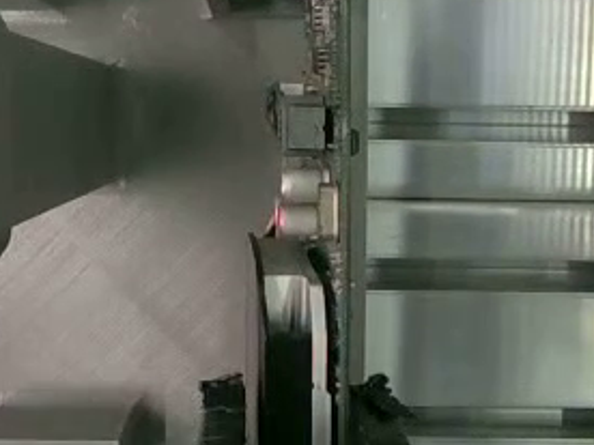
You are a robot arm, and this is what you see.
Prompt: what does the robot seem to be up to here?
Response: it seems to be handling or working on a circuit board.

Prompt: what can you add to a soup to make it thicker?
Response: cornstarch or a flour roux

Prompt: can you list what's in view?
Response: circuit board, cylindrical parts, boxy grey part, gripper, metal surfaces

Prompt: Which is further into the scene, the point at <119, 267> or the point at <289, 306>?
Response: point at <119, 267>

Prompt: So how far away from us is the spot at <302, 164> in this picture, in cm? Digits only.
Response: 14.9

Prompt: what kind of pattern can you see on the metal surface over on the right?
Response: it has shiny streaks and ridges, with darker bands running across it.

